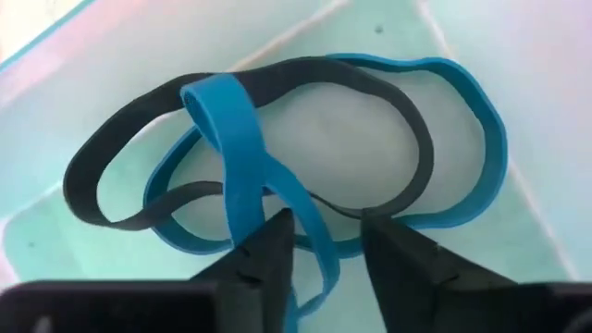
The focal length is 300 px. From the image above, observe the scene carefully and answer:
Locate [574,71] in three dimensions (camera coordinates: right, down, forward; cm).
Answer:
(10.7, -3.7, 11.5)

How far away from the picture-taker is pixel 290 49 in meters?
0.13

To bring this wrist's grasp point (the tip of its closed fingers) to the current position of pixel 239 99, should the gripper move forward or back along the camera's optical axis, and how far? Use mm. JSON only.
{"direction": "back", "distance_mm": 19}

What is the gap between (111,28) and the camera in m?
0.14

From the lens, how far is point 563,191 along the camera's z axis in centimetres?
11.9

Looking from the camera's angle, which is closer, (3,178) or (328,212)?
(328,212)

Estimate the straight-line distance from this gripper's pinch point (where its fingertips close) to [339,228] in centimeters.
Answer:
2.5

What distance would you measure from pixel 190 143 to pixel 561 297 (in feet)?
0.43

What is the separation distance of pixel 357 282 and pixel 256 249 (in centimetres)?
7.7

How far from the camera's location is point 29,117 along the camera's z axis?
0.15 m

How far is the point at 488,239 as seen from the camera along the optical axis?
12.5 cm

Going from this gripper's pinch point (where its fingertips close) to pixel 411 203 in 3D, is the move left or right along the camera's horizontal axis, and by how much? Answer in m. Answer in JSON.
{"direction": "right", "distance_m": 0.036}

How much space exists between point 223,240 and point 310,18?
106 millimetres

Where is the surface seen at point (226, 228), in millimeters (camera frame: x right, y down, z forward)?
(-33, 28, 139)

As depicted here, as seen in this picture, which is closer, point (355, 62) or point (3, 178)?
point (355, 62)

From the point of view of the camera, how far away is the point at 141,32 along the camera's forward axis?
139 mm

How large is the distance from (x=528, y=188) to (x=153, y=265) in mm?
172

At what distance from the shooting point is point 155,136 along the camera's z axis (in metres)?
0.14

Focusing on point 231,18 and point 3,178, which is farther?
point 3,178

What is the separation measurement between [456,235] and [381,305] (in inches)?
2.30

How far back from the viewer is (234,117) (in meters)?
0.09

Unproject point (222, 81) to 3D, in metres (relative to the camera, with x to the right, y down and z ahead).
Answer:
(-0.023, -0.026, 0.091)

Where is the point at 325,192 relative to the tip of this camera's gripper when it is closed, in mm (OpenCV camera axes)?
(1, -8, 23)

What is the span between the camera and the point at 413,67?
4.68 inches
